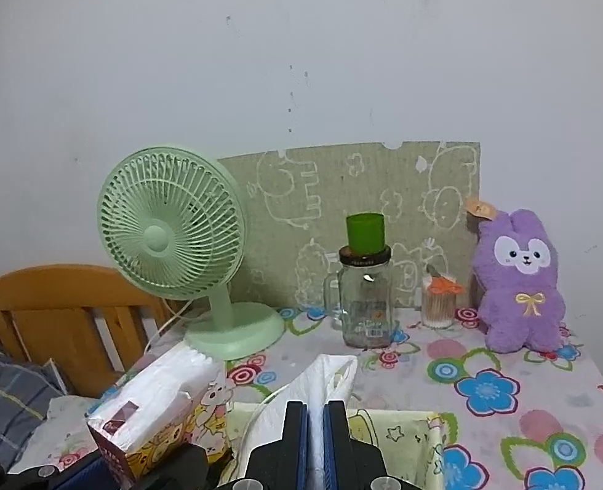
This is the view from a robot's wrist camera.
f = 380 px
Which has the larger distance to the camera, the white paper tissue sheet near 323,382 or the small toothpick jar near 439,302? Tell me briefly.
the small toothpick jar

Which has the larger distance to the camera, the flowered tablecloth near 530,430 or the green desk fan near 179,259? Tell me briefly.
the green desk fan

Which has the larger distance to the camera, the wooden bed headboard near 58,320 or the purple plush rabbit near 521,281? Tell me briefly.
the wooden bed headboard

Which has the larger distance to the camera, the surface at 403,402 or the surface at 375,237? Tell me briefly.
the surface at 375,237

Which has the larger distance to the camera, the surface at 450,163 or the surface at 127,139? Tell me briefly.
the surface at 127,139

